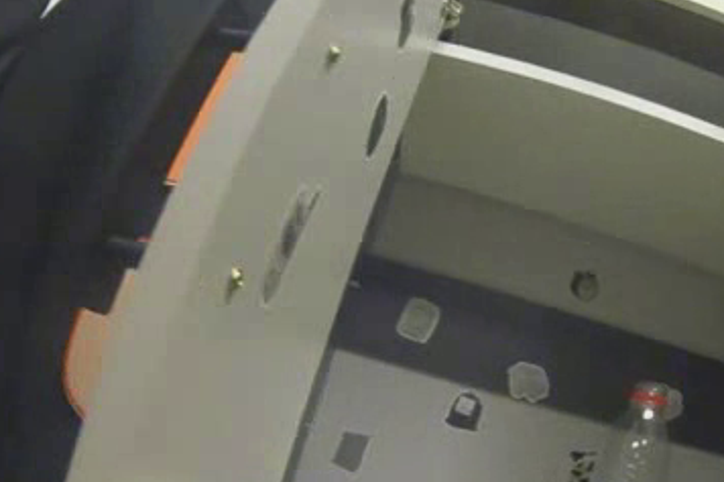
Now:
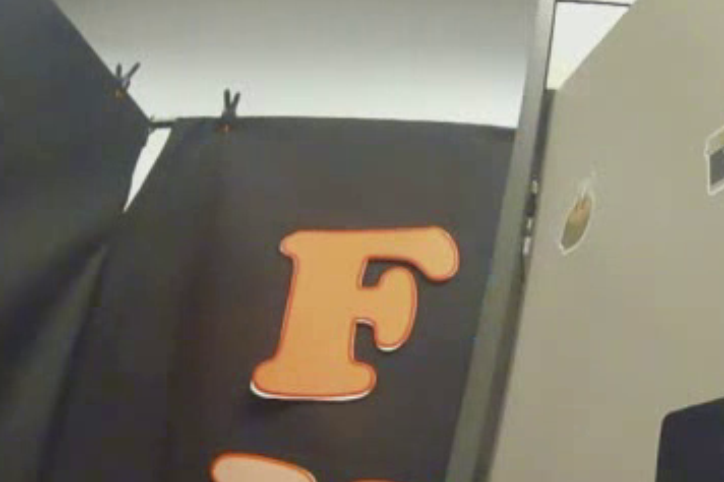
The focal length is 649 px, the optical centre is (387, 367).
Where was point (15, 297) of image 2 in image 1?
out of view
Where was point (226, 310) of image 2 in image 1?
[122, 119]
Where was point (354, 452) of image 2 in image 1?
hidden
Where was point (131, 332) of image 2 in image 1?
[26, 131]
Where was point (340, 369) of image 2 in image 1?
hidden
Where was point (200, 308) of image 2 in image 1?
[95, 114]
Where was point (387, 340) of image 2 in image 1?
hidden
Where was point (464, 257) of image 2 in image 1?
hidden
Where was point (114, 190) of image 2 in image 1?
out of view
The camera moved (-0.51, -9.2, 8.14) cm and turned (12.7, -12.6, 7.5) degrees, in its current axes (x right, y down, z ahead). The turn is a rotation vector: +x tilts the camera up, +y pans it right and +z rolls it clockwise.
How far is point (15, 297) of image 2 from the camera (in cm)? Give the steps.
Match in image 1: out of view, so can't triangulate
Estimated depth ≈ 81.9 cm
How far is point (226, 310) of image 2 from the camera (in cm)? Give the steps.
Match in image 1: (122, 119)
Lens distortion: too large to triangulate
Estimated depth ≈ 100.8 cm
